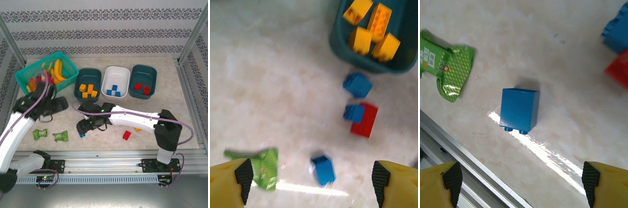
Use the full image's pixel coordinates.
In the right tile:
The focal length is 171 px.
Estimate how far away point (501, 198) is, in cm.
22.5
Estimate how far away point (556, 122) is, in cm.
18.6
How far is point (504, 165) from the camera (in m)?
0.210
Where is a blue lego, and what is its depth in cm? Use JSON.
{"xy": [519, 110], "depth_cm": 16.3}
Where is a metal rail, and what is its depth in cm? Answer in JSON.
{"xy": [421, 130], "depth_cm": 25.3}
